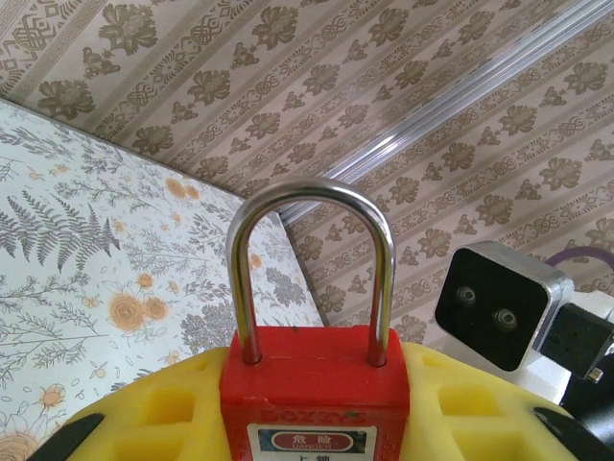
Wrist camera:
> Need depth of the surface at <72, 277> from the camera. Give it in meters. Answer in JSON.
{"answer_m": 0.40}
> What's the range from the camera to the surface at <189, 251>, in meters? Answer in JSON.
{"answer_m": 0.58}
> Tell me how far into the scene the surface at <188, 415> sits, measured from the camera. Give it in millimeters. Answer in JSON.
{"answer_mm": 73}
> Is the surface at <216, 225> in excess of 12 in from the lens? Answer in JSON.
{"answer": true}
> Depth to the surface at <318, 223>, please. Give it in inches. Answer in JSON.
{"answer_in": 38}
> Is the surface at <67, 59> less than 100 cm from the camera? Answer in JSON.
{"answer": true}
